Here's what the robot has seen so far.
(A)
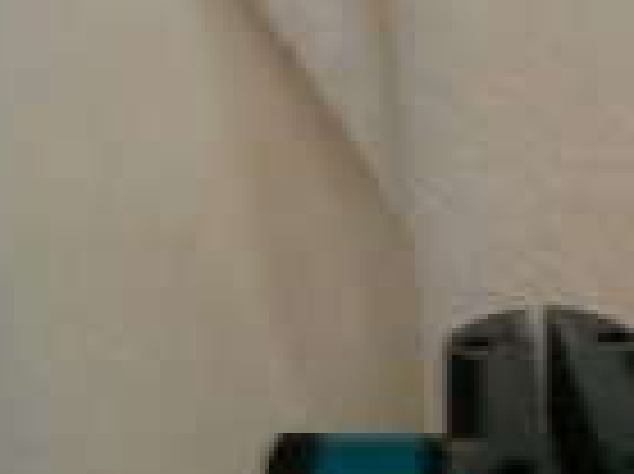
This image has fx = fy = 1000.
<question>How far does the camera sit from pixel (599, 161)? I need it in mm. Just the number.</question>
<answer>178</answer>
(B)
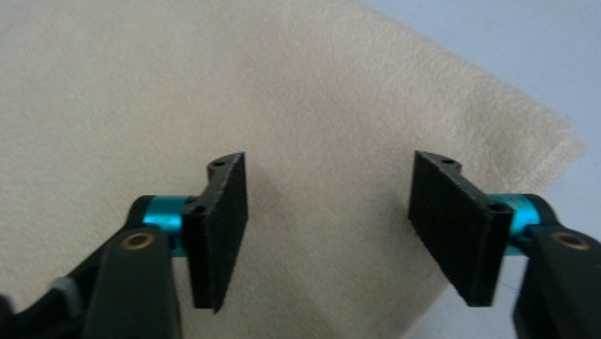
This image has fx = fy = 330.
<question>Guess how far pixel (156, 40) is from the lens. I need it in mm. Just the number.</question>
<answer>172</answer>
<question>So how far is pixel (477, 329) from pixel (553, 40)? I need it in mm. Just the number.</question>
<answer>144</answer>
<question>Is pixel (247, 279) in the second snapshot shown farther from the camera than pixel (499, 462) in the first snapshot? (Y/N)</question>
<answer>Y</answer>
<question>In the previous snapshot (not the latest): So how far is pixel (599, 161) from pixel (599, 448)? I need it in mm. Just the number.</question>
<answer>106</answer>
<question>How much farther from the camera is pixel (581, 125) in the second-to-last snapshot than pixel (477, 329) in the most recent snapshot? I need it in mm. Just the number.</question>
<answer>76</answer>
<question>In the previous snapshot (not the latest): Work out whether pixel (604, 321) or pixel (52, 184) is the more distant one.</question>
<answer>pixel (52, 184)</answer>
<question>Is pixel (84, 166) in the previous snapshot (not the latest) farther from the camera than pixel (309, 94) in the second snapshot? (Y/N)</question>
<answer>Y</answer>
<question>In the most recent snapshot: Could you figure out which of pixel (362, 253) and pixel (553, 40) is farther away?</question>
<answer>pixel (553, 40)</answer>
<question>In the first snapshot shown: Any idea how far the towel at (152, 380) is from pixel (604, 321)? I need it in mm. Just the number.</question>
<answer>89</answer>
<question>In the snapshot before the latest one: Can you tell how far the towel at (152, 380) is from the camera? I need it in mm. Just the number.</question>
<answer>174</answer>
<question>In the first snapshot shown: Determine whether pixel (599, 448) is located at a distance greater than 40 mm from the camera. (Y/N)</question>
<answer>Y</answer>
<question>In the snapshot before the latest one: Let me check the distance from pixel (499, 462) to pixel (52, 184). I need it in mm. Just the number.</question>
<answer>135</answer>
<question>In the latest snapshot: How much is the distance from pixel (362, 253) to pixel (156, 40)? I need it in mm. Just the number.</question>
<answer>150</answer>
